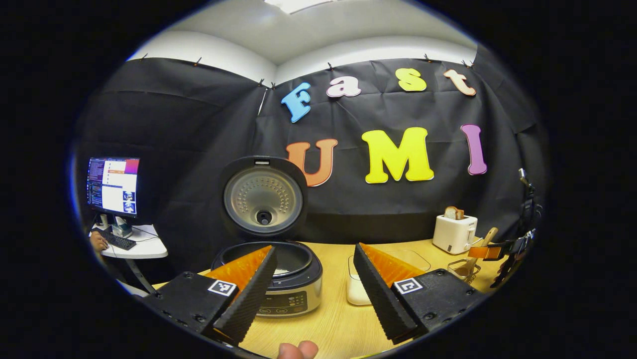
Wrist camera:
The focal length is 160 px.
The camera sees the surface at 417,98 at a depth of 0.59 meters.
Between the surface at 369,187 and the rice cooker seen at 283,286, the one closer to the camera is the rice cooker seen at 283,286.
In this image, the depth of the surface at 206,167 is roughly 0.77 meters.
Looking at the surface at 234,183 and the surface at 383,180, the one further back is the surface at 383,180.
